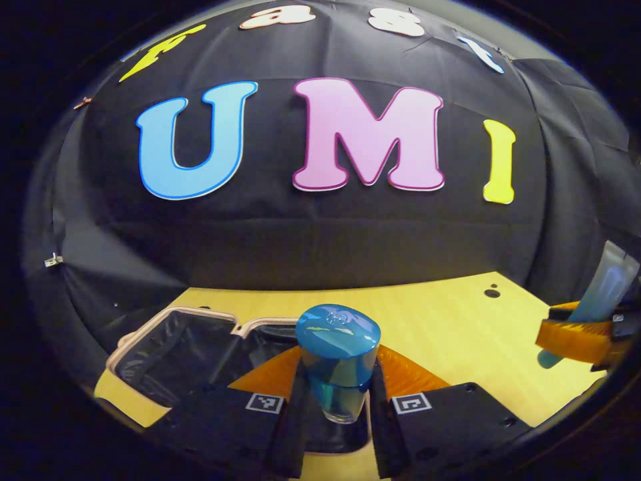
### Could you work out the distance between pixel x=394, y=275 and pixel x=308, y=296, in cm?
25.8

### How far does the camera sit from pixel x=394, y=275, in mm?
587

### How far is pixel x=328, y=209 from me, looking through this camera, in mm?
482

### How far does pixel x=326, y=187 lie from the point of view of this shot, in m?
0.451

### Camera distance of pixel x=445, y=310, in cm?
47.1

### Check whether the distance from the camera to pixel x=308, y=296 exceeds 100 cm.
no

